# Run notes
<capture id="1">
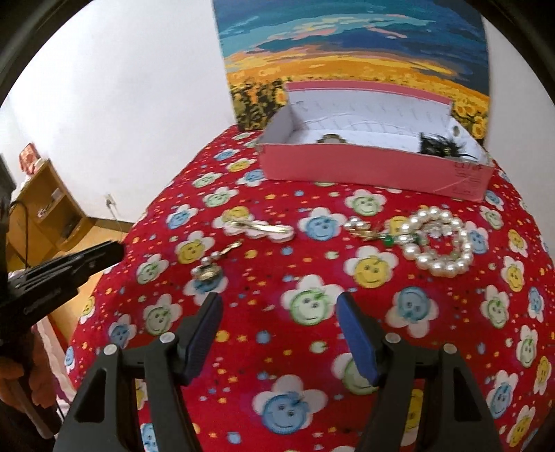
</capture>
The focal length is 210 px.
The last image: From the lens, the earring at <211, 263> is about 0.181 m away.
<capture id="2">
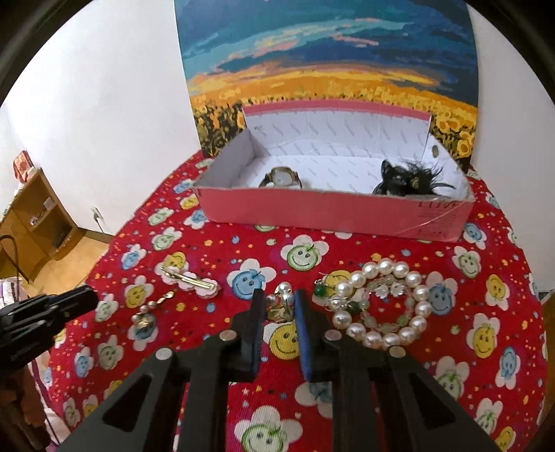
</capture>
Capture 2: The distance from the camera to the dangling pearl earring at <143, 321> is 0.158 m.
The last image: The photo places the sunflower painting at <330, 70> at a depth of 0.226 m.
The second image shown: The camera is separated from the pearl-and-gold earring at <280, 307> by 0.122 m.
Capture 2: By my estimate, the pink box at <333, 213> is 0.177 m from the camera.
